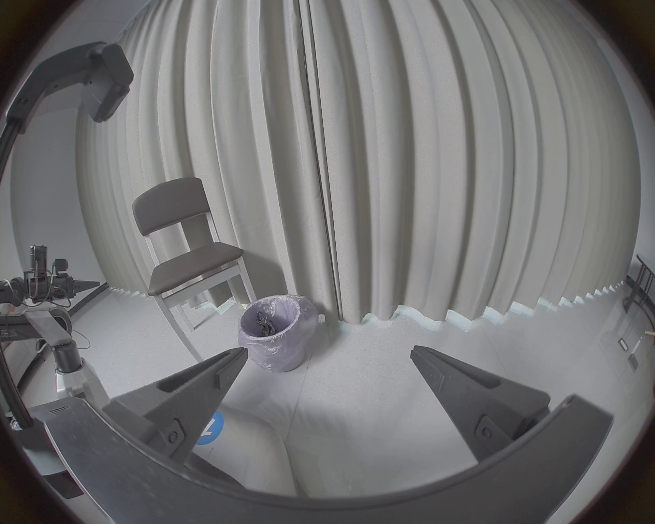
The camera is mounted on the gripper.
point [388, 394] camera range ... 19.6 inches
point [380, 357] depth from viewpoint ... 25.3 inches
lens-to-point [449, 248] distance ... 22.5 inches
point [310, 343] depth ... 29.6 inches
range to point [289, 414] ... 18.3 inches
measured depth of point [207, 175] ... 27.0 inches
